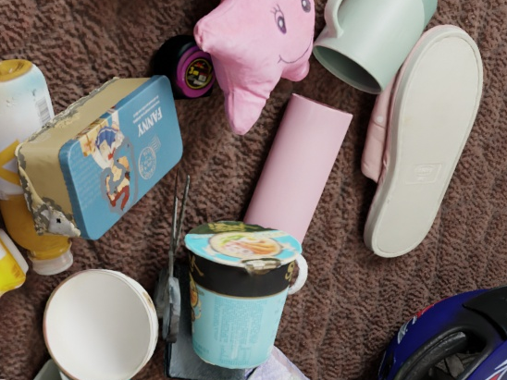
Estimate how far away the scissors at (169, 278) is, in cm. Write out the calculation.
Edge pixels: (184, 176), (172, 341)
Real size across the line of sight ≈ 16.0 cm
Size in pixels = √((184 - 172)² + (341 - 176)²) = 165 px
Focal length ≈ 850 px
Depth = focal length · real size / size in pixels = 850 · 16.0 / 165 = 82.4 cm
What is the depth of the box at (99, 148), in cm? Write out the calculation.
Edge pixels: (31, 214), (173, 100)
Real size across the line of sight ≈ 15.6 cm
Size in pixels = √((173 - 31)² + (214 - 100)²) = 182 px
Depth = focal length · real size / size in pixels = 850 · 15.6 / 182 = 72.9 cm
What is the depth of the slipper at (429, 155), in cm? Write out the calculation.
Edge pixels: (457, 26), (387, 258)
Real size across the line of sight ≈ 26.3 cm
Size in pixels = √((457 - 387)² + (258 - 26)²) = 242 px
Depth = focal length · real size / size in pixels = 850 · 26.3 / 242 = 92.4 cm
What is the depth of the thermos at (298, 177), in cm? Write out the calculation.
Edge pixels: (324, 104), (275, 229)
Real size across the line of sight ≈ 13.7 cm
Size in pixels = √((324 - 275)² + (229 - 104)²) = 134 px
Depth = focal length · real size / size in pixels = 850 · 13.7 / 134 = 86.9 cm
